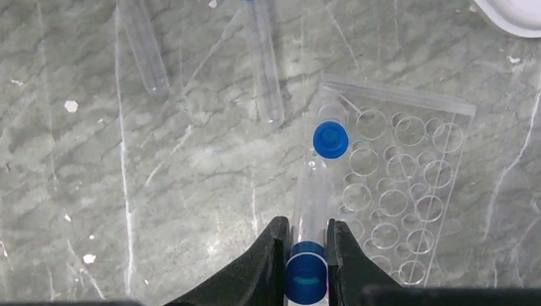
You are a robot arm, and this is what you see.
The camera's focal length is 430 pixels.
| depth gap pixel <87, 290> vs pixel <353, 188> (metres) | 0.040 |
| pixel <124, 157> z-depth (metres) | 0.260 |
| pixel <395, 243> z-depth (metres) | 0.253 |
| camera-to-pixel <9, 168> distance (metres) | 0.271 |
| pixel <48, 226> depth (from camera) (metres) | 0.278 |
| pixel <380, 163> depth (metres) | 0.241 |
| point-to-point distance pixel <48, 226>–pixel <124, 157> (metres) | 0.068 |
